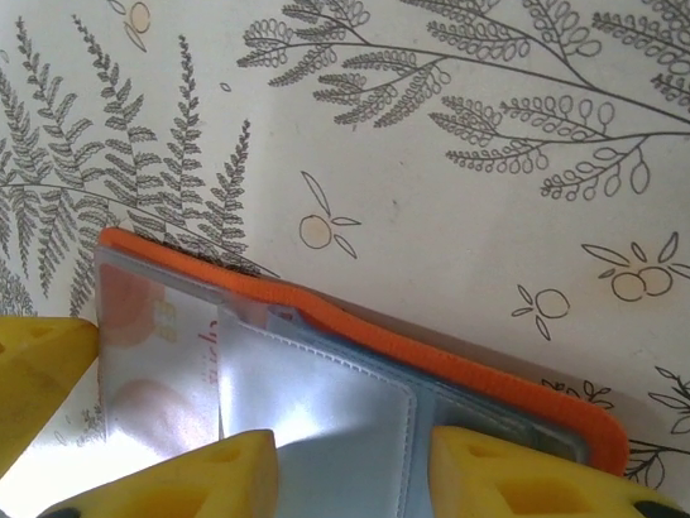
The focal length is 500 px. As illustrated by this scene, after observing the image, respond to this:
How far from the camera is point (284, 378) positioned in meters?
0.115

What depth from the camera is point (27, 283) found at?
18.6cm

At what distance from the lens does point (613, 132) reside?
0.258ft

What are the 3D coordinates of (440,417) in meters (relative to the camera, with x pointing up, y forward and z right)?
(-0.031, 0.095, 0.019)

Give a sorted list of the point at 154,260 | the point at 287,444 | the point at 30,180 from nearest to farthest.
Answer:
the point at 287,444 → the point at 154,260 → the point at 30,180

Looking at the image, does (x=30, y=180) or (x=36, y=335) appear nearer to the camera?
(x=36, y=335)

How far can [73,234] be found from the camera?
0.532 feet

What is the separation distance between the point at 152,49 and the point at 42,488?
20.2 cm

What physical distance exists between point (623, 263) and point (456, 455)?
0.139 ft

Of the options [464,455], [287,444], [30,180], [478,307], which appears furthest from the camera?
[30,180]

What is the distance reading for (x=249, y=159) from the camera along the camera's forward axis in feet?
0.388

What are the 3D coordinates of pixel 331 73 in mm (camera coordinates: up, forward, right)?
(38, 102, -3)

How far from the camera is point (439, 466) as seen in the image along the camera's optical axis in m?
0.084

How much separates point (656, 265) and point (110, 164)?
14.0 centimetres

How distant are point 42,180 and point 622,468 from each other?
18.2 cm

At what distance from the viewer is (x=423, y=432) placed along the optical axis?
0.098 metres

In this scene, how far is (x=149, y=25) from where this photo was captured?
125mm

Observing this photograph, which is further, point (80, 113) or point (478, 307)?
point (80, 113)

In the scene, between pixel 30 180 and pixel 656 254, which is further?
pixel 30 180

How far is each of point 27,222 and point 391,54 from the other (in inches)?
5.90

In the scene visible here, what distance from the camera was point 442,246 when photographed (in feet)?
0.321

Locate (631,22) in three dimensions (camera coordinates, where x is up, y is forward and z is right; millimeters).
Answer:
(36, 75, 44)
